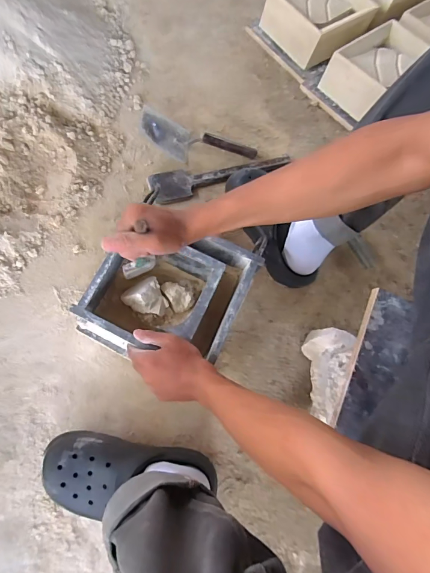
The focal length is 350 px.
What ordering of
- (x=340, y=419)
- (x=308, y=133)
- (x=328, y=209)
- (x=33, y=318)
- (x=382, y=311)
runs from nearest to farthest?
(x=328, y=209)
(x=340, y=419)
(x=382, y=311)
(x=33, y=318)
(x=308, y=133)

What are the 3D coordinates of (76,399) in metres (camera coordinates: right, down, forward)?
(-0.256, 0.199, 0.609)

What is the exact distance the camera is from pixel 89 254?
0.682 meters

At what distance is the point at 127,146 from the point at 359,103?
589mm

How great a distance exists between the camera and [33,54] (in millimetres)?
692

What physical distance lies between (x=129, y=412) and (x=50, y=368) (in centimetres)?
16.7

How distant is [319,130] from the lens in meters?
0.922

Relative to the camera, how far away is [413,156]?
353 mm

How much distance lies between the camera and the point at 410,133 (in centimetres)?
34.7

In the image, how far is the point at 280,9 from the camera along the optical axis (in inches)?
35.70

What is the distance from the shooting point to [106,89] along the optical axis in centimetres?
82.1

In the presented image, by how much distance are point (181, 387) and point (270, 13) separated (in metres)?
1.012

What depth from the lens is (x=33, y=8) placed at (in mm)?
678

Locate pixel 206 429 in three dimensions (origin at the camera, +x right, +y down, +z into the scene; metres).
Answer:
(-0.026, 0.246, 0.640)

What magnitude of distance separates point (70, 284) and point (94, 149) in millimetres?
343

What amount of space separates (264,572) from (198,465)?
0.314 metres

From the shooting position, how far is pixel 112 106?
82.5 cm

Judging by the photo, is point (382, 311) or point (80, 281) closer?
point (382, 311)

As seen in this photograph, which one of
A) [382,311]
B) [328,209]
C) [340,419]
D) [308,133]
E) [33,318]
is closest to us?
[328,209]

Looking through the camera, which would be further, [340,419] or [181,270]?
[181,270]

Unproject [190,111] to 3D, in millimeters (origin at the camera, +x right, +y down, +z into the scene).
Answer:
(-72, -459, 870)

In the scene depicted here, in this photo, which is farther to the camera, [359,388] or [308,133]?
[308,133]

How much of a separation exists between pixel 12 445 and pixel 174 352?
353 mm
